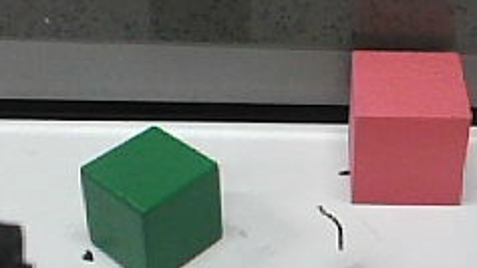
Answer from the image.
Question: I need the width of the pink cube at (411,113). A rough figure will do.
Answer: About 0.06 metres.

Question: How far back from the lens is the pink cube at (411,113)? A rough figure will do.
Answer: About 0.50 metres.

